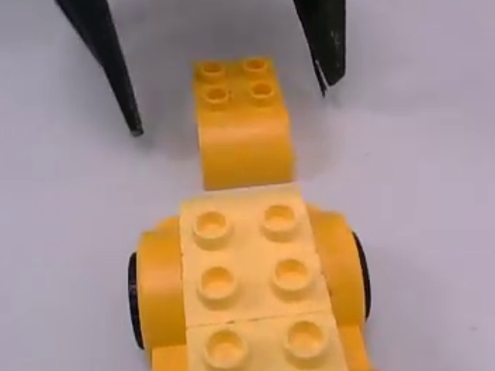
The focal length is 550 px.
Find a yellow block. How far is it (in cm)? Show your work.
Position in the image: (242, 115)
Edges: (198, 127), (287, 116)
Apparent size = √((287 - 198)² + (127 - 116)²) = 90 px
Physical size ≈ 3.1 cm
Distance from the camera = focal length × physical size / apparent size = 550 × 3.1 / 90 = 18.9 cm
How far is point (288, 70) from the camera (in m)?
0.245
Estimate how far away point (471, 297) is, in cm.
16.5
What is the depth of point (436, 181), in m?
0.197
